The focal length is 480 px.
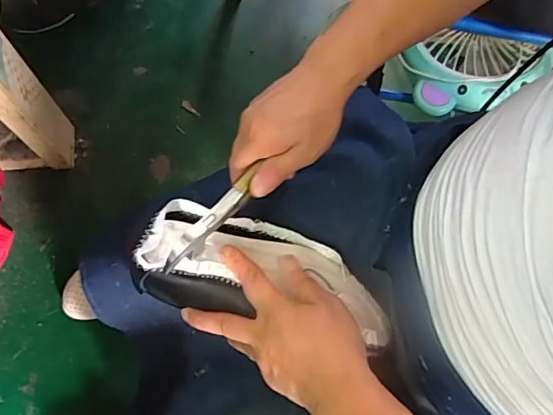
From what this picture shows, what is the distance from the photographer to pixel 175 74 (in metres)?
1.117

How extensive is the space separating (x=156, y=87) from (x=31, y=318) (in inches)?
22.51

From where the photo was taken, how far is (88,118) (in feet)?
3.448

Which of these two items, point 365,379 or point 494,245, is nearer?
point 494,245

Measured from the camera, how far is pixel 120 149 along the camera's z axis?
103.9 centimetres

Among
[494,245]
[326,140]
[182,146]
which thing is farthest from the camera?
[182,146]

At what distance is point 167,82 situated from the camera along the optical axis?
1.104m

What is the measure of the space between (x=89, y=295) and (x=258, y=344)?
0.688 feet

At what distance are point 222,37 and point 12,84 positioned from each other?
569 mm

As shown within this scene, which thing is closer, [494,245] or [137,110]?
[494,245]

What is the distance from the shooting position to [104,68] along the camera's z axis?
43.63 inches

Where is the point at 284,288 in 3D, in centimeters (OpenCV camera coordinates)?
(0.7, 7.1, 42.1)

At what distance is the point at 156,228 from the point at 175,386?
208mm

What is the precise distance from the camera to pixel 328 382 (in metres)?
0.361

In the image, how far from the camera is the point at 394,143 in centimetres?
48.3

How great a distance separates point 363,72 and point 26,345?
2.868 feet

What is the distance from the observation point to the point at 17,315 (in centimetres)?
94.8

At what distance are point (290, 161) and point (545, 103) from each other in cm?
18.7

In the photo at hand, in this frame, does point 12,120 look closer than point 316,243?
No

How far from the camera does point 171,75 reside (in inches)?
43.89

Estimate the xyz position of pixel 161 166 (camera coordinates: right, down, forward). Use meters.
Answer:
(-0.257, -0.091, 1.051)

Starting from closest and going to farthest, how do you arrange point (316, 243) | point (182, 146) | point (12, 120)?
point (316, 243) < point (12, 120) < point (182, 146)

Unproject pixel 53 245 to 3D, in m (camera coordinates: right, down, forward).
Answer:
(-0.470, 0.080, 0.980)
